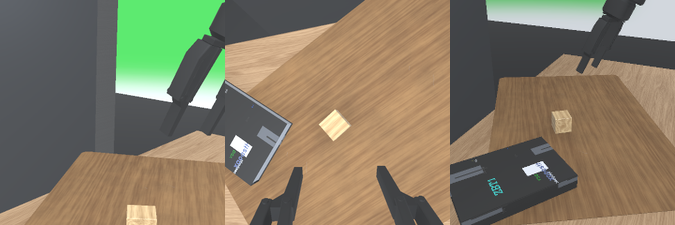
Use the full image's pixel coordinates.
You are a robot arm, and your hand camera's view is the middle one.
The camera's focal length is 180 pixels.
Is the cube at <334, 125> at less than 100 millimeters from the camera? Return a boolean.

false

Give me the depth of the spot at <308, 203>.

about 317 millimeters

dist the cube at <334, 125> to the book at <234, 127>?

about 179 millimeters

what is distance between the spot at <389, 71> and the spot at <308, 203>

about 265 millimeters

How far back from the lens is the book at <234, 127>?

about 313 millimeters

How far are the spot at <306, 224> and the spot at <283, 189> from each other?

about 71 millimeters

